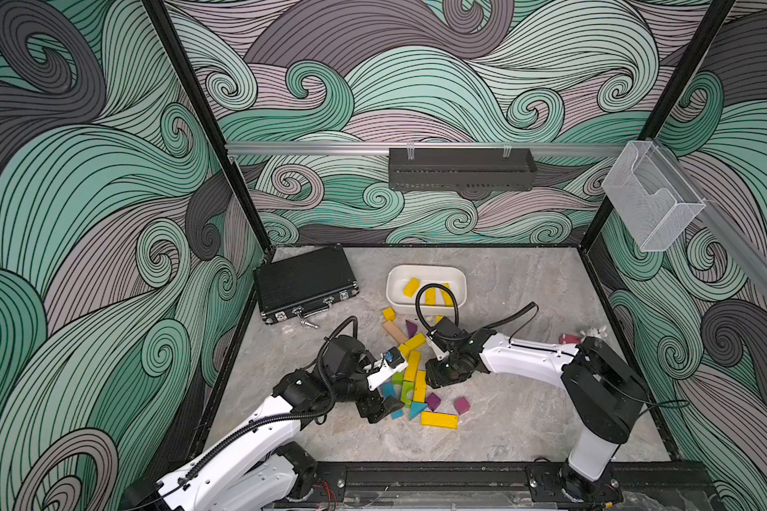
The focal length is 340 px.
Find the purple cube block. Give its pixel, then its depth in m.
(432, 401), 0.856 m
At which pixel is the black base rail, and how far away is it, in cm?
(500, 483), 75.8 cm
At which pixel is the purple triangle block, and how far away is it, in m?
(411, 328), 0.995 m
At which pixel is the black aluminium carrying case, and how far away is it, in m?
(286, 287), 1.040 m
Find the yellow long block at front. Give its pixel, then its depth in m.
(439, 420), 0.836 m
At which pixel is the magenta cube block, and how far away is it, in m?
(461, 405), 0.863 m
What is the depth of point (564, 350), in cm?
52.3
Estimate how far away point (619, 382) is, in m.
0.495
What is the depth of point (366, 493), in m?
0.741
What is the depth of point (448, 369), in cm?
77.0
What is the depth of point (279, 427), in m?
0.499
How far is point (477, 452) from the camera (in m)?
0.795
